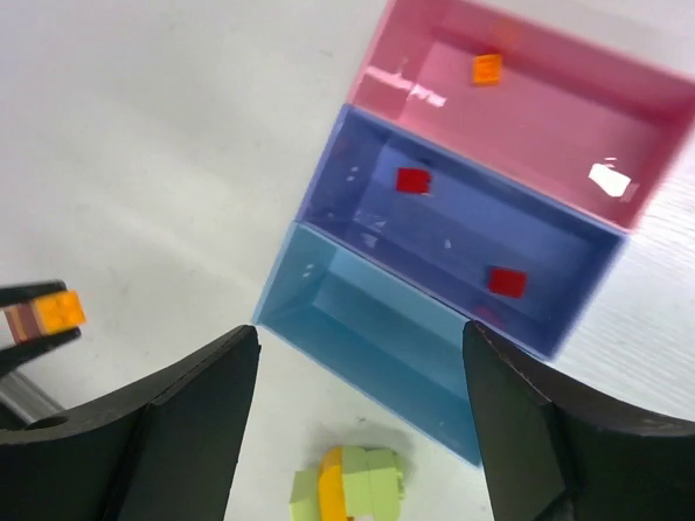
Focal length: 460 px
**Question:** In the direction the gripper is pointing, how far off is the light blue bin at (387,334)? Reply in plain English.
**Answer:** About 103 millimetres along the axis.

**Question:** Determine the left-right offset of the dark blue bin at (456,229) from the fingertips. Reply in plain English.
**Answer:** 61 millimetres to the right, approximately.

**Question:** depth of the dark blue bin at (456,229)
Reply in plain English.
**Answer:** Its depth is about 316 millimetres.

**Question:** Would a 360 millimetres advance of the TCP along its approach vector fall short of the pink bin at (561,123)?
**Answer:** No.

